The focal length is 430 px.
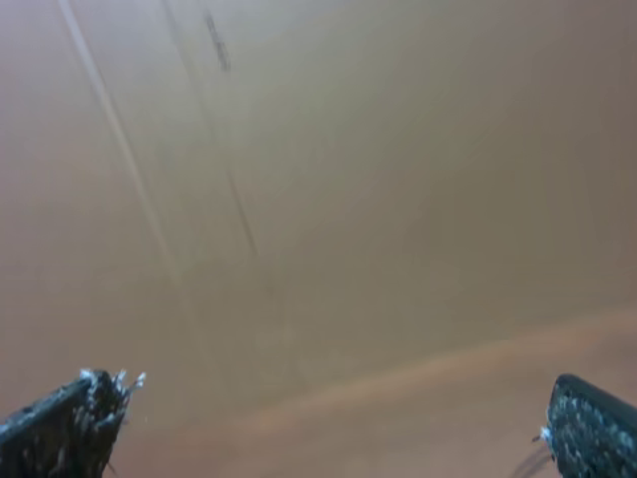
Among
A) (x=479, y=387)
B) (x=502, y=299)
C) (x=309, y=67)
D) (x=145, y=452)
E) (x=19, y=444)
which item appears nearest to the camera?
(x=19, y=444)

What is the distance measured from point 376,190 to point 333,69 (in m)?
0.180

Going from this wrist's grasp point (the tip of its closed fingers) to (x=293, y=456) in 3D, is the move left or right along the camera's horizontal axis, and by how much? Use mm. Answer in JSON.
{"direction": "left", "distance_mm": 36}

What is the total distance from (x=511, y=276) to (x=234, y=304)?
431 millimetres

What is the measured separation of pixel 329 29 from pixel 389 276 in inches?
14.34

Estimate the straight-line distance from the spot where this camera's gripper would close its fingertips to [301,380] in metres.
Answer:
0.642

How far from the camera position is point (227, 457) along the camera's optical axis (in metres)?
0.615

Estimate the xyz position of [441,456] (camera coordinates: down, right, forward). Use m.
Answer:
(0.241, 0.137, 0.470)

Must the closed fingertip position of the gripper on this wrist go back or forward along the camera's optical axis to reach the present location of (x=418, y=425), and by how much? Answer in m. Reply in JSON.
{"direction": "forward", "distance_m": 0.437}

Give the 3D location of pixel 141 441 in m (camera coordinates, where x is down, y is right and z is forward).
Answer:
(0.345, -0.301, 0.748)

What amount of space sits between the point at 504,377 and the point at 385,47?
1.561 ft

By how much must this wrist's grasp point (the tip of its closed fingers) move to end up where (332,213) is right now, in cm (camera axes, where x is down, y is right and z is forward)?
(-7.3, 1.7, 54.9)

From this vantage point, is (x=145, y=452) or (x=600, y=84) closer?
(x=600, y=84)

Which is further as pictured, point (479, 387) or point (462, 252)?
point (462, 252)

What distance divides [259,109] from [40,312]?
49.4cm

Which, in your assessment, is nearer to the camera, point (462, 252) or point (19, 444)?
point (19, 444)

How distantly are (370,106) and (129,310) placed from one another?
49.6 cm

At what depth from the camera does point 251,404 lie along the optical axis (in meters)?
0.723

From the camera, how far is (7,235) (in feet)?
2.320

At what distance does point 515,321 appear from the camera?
0.649 meters

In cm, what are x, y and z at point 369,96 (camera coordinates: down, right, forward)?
(-20.2, 7.3, 60.4)

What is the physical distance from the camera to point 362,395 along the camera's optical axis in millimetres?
640

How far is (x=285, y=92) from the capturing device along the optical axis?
616 mm

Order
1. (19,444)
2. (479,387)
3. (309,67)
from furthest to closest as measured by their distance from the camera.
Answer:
(309,67), (479,387), (19,444)

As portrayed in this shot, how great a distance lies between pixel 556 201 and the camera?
60.6cm

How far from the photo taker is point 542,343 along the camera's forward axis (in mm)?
598

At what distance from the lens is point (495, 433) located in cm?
47.1
